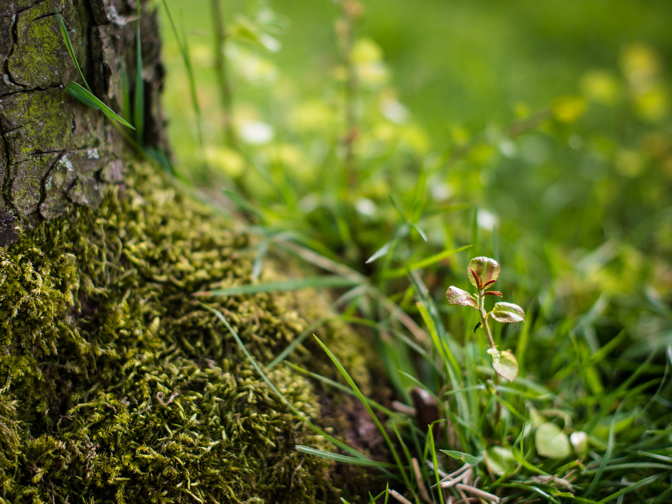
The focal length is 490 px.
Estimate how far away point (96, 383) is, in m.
0.186
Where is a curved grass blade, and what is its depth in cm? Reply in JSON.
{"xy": [279, 285], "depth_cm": 22.2}
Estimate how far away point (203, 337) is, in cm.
21.0
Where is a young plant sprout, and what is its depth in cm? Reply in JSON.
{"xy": [500, 311], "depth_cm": 18.4}
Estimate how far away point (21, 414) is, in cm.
17.3
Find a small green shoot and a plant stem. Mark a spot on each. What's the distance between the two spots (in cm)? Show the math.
Small green shoot: pixel (83, 90), depth ≈ 18.2 cm
Plant stem: pixel (485, 319), depth ≈ 18.6 cm
Gap across the image ≈ 17.3 cm
Depth gap = 18.6 - 18.2 = 0.4 cm
Total distance = √(gap across the image² + depth gap²) = √(17.3² + 0.4²) = 17.3 cm
